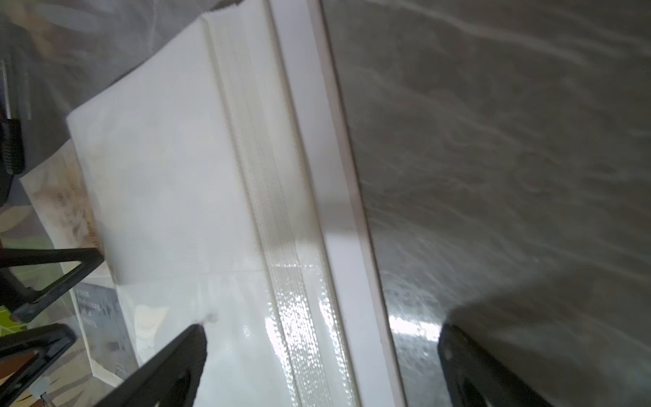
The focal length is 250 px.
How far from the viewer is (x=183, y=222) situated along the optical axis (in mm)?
132

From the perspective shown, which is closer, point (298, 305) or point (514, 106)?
point (514, 106)

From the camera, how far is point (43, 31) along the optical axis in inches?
6.20

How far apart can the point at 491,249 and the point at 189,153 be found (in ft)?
0.42

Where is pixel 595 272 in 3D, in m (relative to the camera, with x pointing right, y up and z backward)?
(0.069, -0.017, -0.064)

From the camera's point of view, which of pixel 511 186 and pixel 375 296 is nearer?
pixel 511 186

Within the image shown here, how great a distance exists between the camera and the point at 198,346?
0.09 meters

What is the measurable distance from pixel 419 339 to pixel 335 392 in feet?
0.17

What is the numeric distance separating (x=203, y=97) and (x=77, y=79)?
4.51 inches

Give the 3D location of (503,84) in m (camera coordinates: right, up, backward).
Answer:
(0.047, 0.029, -0.064)

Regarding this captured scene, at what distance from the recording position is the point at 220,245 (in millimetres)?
124

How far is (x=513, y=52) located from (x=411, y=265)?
0.205 ft

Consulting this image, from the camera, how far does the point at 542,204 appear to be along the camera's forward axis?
66 millimetres

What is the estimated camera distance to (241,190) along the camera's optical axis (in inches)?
4.30

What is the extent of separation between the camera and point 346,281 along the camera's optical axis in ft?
0.32

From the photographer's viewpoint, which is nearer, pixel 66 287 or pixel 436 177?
pixel 436 177

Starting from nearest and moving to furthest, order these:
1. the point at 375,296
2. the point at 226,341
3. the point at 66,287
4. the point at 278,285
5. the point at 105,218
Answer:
the point at 375,296 < the point at 278,285 < the point at 226,341 < the point at 105,218 < the point at 66,287

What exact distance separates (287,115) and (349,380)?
0.11 metres

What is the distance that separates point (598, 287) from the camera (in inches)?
2.52

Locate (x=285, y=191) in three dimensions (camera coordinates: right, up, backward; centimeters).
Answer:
(-1.6, 0.4, -9.9)

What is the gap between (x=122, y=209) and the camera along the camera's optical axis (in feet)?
0.52

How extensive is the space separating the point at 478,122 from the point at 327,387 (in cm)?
11.9

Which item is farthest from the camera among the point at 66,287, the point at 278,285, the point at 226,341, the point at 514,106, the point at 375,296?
the point at 66,287
